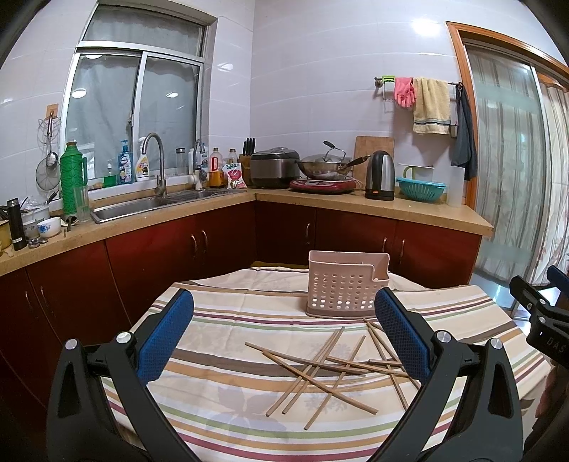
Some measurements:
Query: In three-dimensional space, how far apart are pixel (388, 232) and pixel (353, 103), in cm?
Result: Estimated: 95.8 cm.
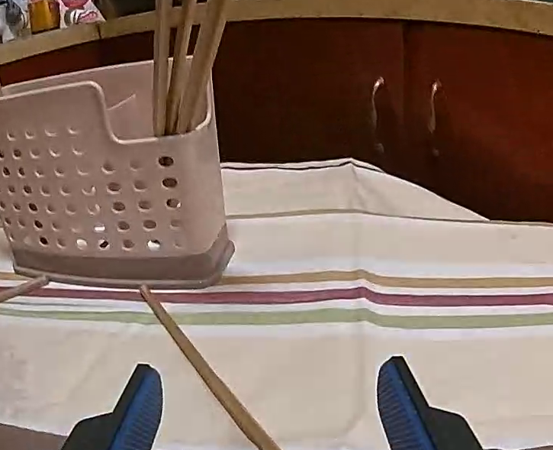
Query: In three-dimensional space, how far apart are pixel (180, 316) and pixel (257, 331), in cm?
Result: Estimated: 5.2 cm.
